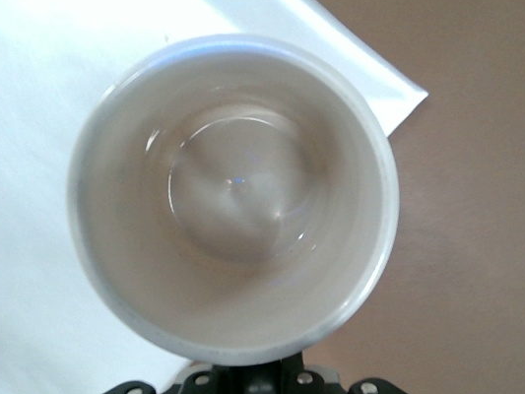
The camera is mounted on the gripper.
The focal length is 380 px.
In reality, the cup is 10 centimeters wide.
